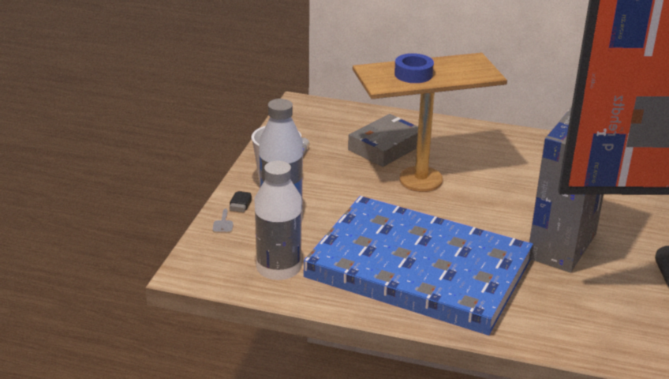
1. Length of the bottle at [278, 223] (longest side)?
0.15 m.
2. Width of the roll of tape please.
0.05 m.
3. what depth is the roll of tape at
1.28 m.
